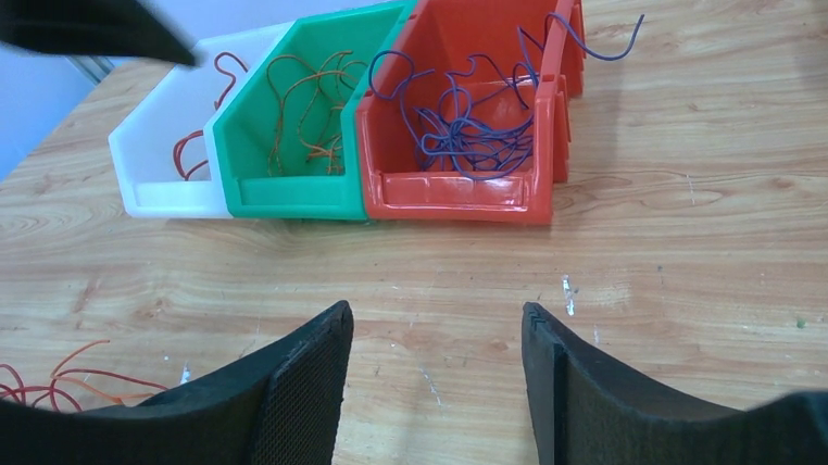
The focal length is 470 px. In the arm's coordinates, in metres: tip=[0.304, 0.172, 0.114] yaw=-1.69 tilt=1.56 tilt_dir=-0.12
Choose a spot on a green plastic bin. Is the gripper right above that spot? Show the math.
Green plastic bin: pixel (302, 192)
Where the gripper would land: (508, 426)
Offset right in the picture ≈ -0.121 m
Offset up in the picture ≈ 0.156 m
Picture right, in the arm's axes = (cos(yaw), sin(yaw)) = (cos(-1.69), sin(-1.69)) = (-0.119, -0.993)
Picture up, in the arm's axes = (-sin(yaw), cos(yaw)) = (0.993, -0.119)
Move = offset right × picture right + offset up × picture up = -0.121 × (-0.119, -0.993) + 0.156 × (0.993, -0.119) = (0.169, 0.102) m
New position = tip + move = (0.304, 0.172) + (0.169, 0.102) = (0.473, 0.274) m
Length of the move = √(0.169² + 0.102²) = 0.197 m
Lined up (within 0.02 m)? 0.197 ≥ 0.02, so no
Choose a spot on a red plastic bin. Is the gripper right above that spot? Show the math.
Red plastic bin: pixel (455, 28)
Where the gripper would land: (508, 426)
Offset right in the picture ≈ -0.006 m
Offset up in the picture ≈ 0.283 m
Picture right, in the arm's axes = (cos(yaw), sin(yaw)) = (cos(-1.69), sin(-1.69)) = (-0.119, -0.993)
Picture up, in the arm's axes = (-sin(yaw), cos(yaw)) = (0.993, -0.119)
Move = offset right × picture right + offset up × picture up = -0.006 × (-0.119, -0.993) + 0.283 × (0.993, -0.119) = (0.282, -0.028) m
New position = tip + move = (0.304, 0.172) + (0.282, -0.028) = (0.586, 0.144) m
Length of the move = √(0.282² + (-0.028)²) = 0.283 m
Lined up (within 0.02 m)? 0.283 ≥ 0.02, so no
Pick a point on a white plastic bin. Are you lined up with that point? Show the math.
White plastic bin: pixel (174, 113)
Where the gripper would land: (508, 426)
Offset right in the picture ≈ -0.271 m
Offset up in the picture ≈ 0.285 m
Picture right, in the arm's axes = (cos(yaw), sin(yaw)) = (cos(-1.69), sin(-1.69)) = (-0.119, -0.993)
Picture up, in the arm's axes = (-sin(yaw), cos(yaw)) = (0.993, -0.119)
Move = offset right × picture right + offset up × picture up = -0.271 × (-0.119, -0.993) + 0.285 × (0.993, -0.119) = (0.315, 0.235) m
New position = tip + move = (0.304, 0.172) + (0.315, 0.235) = (0.619, 0.407) m
Length of the move = √(0.315² + 0.235²) = 0.393 m
Lined up (within 0.02 m)? 0.393 ≥ 0.02, so no
